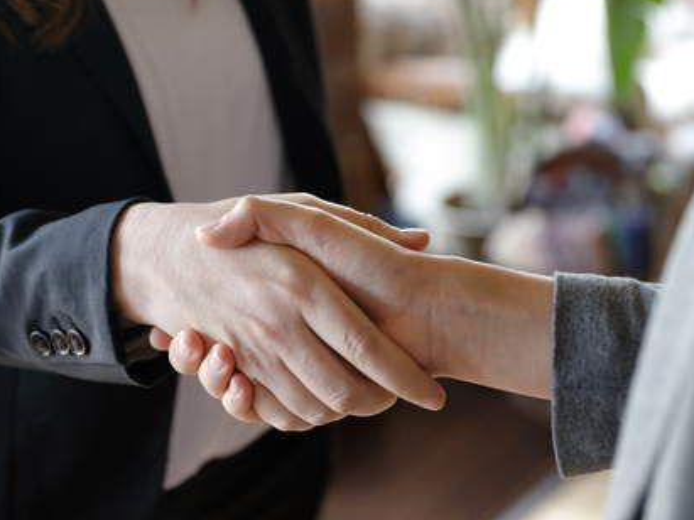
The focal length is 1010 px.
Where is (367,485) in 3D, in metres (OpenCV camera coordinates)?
(0.03, 0.35, 1.58)

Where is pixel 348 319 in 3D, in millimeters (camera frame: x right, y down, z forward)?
(1, 26, 443)

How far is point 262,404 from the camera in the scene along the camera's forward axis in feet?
1.53

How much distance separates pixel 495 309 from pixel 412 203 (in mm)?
913

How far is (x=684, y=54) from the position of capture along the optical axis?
8.11ft

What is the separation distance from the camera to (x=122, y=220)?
0.45 meters

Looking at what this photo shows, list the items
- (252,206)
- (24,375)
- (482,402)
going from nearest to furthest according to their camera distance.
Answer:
(252,206) < (24,375) < (482,402)

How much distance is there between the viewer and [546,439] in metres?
1.66

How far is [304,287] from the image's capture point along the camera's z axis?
17.4 inches

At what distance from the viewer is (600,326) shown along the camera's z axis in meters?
0.46

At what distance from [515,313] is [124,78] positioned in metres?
0.21

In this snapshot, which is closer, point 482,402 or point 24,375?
point 24,375

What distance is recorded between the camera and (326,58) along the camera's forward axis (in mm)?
1511

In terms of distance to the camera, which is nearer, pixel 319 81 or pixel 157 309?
pixel 157 309

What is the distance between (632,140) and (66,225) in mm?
1623

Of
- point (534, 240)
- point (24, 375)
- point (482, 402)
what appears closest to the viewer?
point (24, 375)

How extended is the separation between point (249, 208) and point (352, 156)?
70 centimetres

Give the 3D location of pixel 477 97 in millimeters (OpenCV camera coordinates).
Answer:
(223, -280, 1746)

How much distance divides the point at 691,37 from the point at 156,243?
2.37 m

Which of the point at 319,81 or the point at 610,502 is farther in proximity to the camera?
the point at 319,81

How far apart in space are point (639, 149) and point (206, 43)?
1.45 metres

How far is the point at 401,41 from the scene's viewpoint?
2.29 m

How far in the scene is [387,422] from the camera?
170 centimetres
